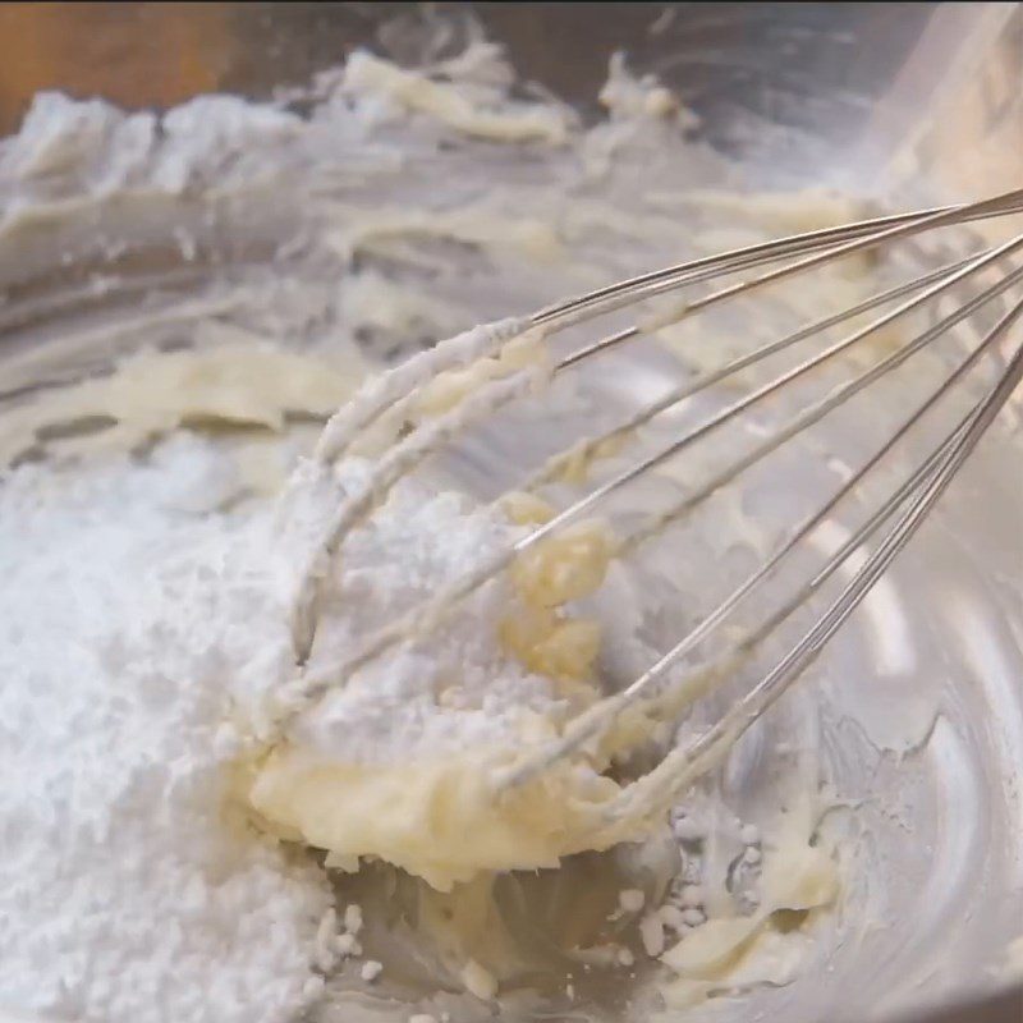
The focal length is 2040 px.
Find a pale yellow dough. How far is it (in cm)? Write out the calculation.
Pixel: (436, 813)
Edges: (252, 802), (643, 829)
Size in pixels = √((643 - 252)² + (829 - 802)²) = 392 px
True size ≈ 6.0 cm
Distance = focal length · true size / size in pixels = 2040 · 6.0 / 392 = 31.2 cm
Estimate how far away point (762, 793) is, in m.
0.359
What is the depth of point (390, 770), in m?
0.311
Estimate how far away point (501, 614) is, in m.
0.334
